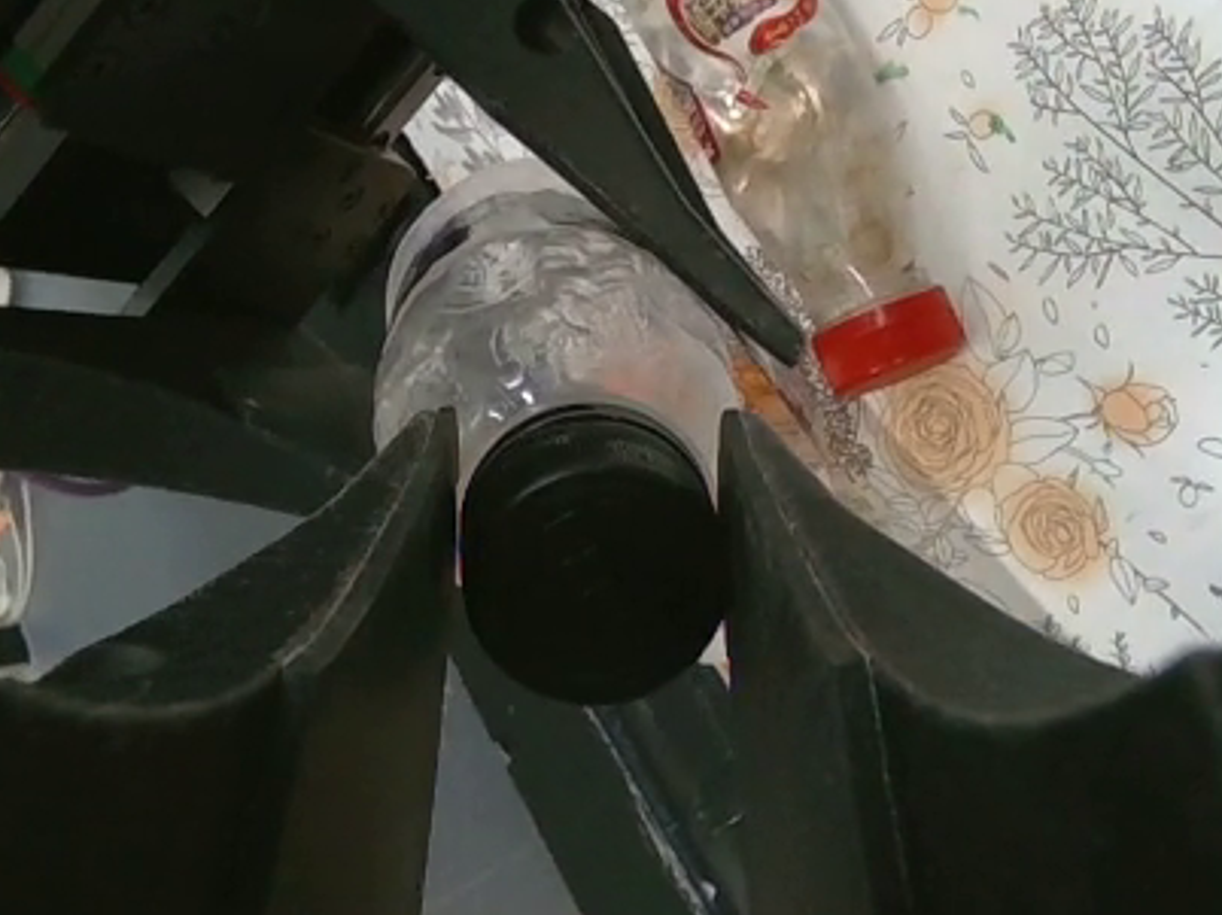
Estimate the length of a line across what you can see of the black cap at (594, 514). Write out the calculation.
Real size ≈ 3.3 cm
Edges: (594, 408), (594, 703)
Size in pixels = 703 − 408 = 295 px
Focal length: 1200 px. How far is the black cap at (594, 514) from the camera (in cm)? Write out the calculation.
Depth = focal length × real size / size in pixels = 1200 × 3.3 / 295 = 13.4 cm
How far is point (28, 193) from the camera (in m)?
0.161
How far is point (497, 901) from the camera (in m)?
0.467
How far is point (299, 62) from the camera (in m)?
0.171
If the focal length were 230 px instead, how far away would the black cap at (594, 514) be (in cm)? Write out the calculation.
Depth = focal length × real size / size in pixels = 230 × 3.3 / 295 = 2.6 cm
